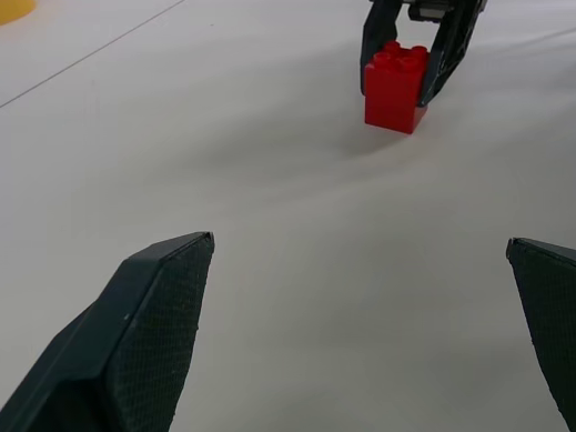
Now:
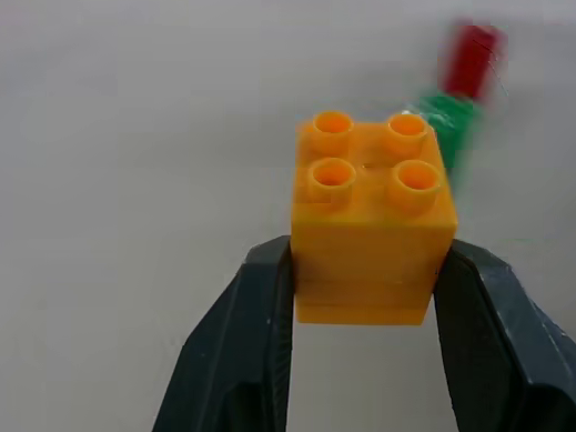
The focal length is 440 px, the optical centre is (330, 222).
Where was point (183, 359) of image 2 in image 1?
on the gripper
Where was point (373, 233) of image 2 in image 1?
moved
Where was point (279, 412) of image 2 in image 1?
on the gripper
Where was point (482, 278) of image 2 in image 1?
on the gripper
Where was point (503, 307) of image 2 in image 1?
on the gripper
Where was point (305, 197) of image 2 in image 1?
moved
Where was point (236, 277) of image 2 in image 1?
on the gripper
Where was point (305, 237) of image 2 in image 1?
moved
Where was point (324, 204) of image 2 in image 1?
moved
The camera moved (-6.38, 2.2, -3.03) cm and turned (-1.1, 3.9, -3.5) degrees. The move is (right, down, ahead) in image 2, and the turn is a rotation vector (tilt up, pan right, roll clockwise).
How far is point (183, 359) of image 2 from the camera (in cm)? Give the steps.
Match in image 1: it moves with the camera, so can't triangulate
Depth by eye ≈ 6.4 cm
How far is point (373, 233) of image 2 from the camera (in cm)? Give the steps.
Match in image 1: it moved, so can't triangulate
Depth by eye ≈ 8.5 cm
